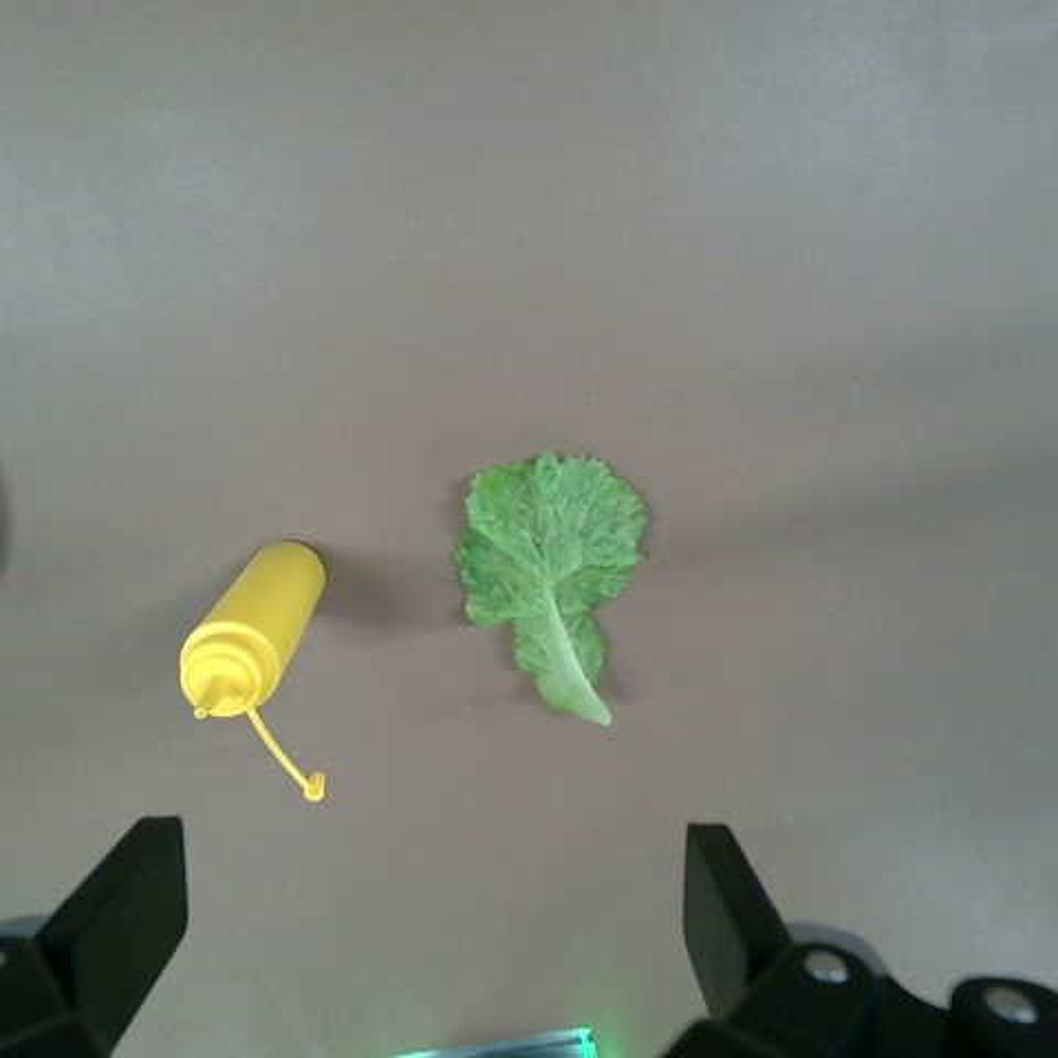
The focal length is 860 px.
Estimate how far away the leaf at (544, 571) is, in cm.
54.0
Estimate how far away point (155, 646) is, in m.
0.548
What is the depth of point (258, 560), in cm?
49.5
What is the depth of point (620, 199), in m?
0.473
